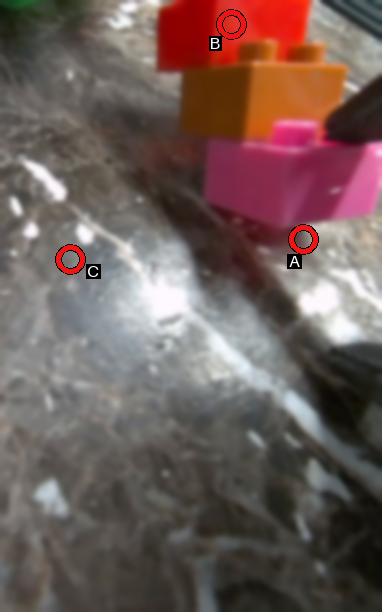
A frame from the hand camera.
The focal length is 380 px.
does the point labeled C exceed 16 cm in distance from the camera no
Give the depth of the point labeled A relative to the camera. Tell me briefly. I'd estimate 12.5 cm.
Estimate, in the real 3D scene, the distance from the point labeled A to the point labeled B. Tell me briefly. Around 6.5 cm, point to point.
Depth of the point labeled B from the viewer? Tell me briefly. The point labeled B sits about 9.9 cm away.
